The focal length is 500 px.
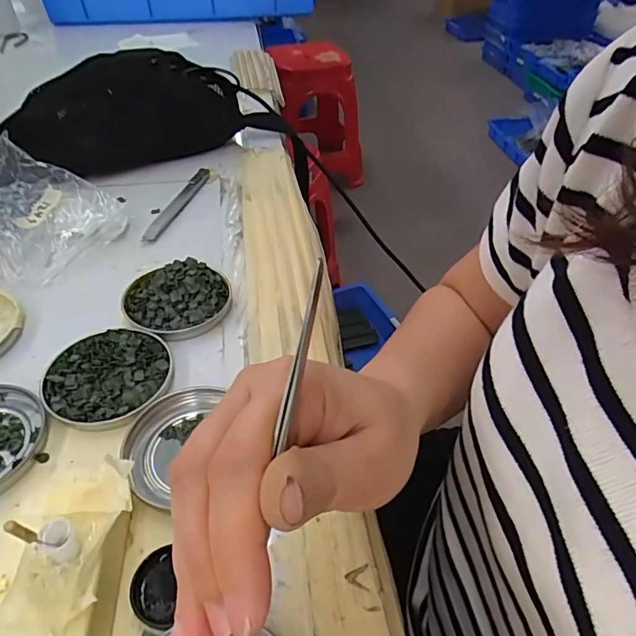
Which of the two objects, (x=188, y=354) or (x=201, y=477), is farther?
(x=188, y=354)

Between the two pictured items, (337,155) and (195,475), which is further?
(337,155)

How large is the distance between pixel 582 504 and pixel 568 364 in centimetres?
5.6

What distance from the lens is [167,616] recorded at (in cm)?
22.8

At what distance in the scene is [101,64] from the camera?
0.497m

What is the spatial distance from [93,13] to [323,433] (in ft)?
3.994

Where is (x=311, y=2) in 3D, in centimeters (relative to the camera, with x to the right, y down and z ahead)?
(-1.4, -66.8, 105.6)

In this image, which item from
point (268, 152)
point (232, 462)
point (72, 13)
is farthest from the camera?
point (72, 13)

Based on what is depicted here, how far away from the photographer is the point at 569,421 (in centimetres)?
20.6

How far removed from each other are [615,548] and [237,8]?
3.732ft

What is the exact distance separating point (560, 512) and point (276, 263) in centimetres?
28.1

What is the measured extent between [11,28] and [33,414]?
39.18 inches

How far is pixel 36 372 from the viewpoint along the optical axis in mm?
334

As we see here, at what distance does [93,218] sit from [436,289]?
0.296 metres

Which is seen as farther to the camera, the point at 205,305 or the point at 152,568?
the point at 205,305

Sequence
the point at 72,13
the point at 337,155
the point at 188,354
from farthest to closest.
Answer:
the point at 337,155
the point at 72,13
the point at 188,354

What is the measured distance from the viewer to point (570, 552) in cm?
19.0

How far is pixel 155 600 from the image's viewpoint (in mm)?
233

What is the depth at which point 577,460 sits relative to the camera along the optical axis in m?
0.197

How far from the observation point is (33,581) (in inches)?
8.22

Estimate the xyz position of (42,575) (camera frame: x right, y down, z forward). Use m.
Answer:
(-0.116, 0.109, 0.211)

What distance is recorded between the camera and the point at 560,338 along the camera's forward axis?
0.717ft

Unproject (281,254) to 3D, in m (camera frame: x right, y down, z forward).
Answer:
(-0.031, -0.054, 0.428)
